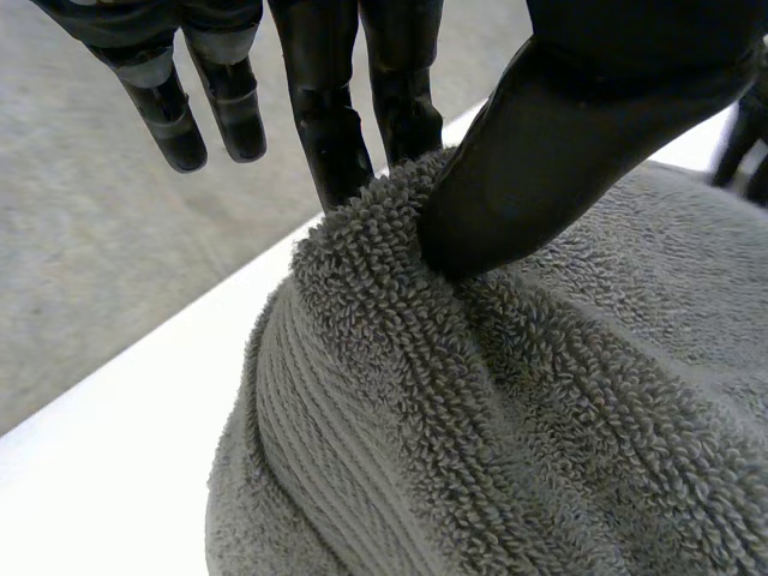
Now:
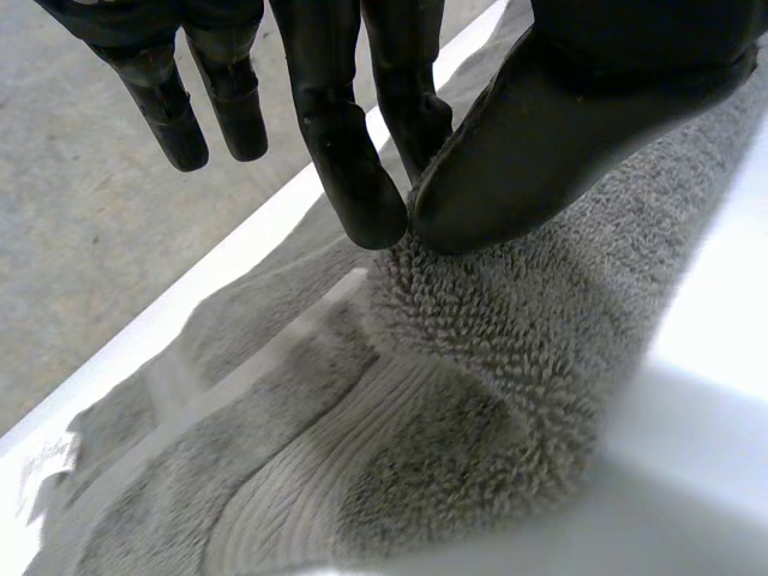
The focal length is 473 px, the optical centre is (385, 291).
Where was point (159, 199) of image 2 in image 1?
[110, 275]
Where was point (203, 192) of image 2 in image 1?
[157, 270]
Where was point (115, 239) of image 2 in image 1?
[58, 311]
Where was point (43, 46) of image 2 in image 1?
[14, 120]
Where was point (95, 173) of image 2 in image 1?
[47, 245]
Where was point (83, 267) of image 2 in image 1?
[18, 337]
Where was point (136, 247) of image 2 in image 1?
[78, 321]
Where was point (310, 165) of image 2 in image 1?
[267, 253]
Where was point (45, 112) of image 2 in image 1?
[4, 183]
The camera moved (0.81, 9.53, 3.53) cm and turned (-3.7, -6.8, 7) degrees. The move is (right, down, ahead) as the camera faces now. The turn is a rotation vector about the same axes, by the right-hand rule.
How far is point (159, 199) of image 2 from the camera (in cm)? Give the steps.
In image 1: (110, 275)
Lens distortion: small
Corrected for the turn = (110, 275) rotated by (3.7, 6.8, -7) degrees = (178, 275)
Parallax in y = 275 − 199 = 76 px
Pixels from centre = 275 − 291 = -16 px
Depth = (focal length × move down − pixels from centre × move ahead) / parallax = (473 × 9.53 − (-16) × 3.53) / 76 = (4507.69 − (-56.48)) / 76 = 4564.17 / 76 = 60.1 cm
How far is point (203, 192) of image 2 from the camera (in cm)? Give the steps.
In image 1: (157, 270)
Lens distortion: small
Corrected for the turn = (157, 270) rotated by (3.7, 6.8, -7) degrees = (219, 264)
Parallax in y = 264 − 192 = 72 px
Pixels from centre = 264 − 291 = -27 px
Depth = (focal length × move down − pixels from centre × move ahead) / parallax = (473 × 9.53 − (-27) × 3.53) / 72 = (4507.69 − (-95.31)) / 72 = 4603 / 72 = 63.9 cm
